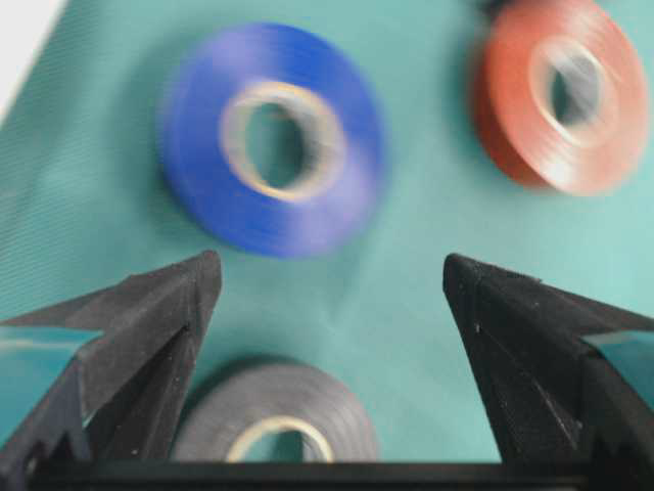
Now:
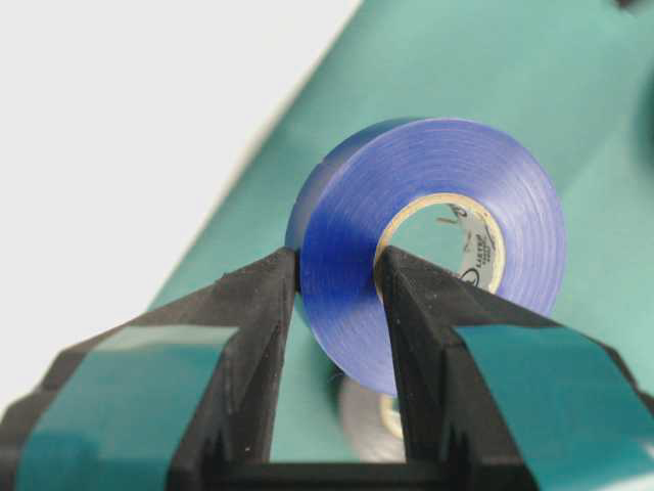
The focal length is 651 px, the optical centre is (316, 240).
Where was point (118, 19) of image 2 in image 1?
out of view
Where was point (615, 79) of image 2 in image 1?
[416, 63]
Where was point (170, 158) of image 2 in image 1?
out of view
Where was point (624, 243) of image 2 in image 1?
[476, 239]
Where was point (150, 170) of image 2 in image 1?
out of view
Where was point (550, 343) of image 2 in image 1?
on the gripper
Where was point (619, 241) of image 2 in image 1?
[469, 238]
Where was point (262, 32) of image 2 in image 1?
out of view
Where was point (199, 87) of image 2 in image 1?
out of view
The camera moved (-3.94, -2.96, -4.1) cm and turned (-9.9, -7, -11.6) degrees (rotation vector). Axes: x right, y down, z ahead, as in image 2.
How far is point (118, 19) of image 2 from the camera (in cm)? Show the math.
Match in image 1: out of view, so can't triangulate
Depth ≈ 21.3 cm
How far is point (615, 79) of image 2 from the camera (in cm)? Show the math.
Match in image 1: (416, 63)
Lens distortion: small
With the camera's turn undone = (416, 63) rotated by (9.9, 7, 11.6) degrees = (558, -37)
Disparity in y = -37 - 79 = -116 px
Pixels from centre = -37 - 240 = -277 px
Depth = (focal length × move down - pixels from centre × move ahead) / disparity = (651 × (-2.96) - (-277) × (-4.1)) / (-116) = (-1926.96 - 1135.7) / (-116) = -3062.66 / (-116) = 26.4 cm
